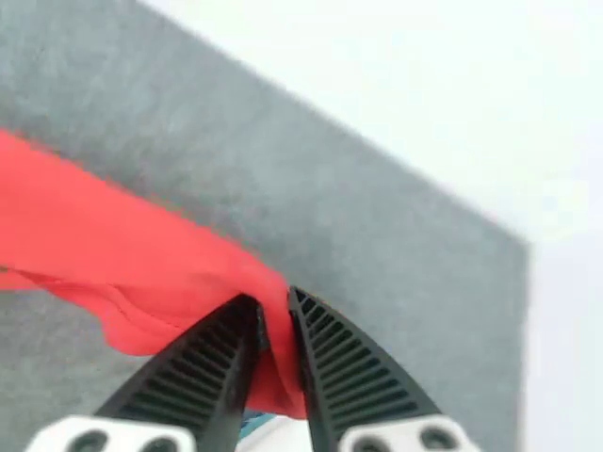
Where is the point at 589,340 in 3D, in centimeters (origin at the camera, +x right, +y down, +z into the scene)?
(33.6, 13.6, 49.3)

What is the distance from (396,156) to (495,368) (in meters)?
0.282

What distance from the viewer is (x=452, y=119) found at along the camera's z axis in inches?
18.43

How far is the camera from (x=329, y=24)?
419 mm

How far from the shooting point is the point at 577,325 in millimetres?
512

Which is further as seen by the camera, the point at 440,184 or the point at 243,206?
the point at 440,184

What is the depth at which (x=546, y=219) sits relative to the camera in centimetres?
55.8

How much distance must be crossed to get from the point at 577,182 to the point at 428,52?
23.9 cm

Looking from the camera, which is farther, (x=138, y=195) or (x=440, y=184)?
(x=440, y=184)

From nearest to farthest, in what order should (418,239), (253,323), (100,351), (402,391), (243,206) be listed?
(402,391), (253,323), (100,351), (243,206), (418,239)

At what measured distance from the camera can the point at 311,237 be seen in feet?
1.480

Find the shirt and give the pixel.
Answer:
(113, 253)

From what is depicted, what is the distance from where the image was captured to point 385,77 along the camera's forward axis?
44.9cm

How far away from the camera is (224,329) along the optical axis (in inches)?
4.30

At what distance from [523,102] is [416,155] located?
0.135m

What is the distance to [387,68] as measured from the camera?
44.0 centimetres

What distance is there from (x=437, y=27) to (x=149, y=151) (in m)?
0.286

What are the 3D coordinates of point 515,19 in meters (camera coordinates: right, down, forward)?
(0.182, -0.170, 0.359)
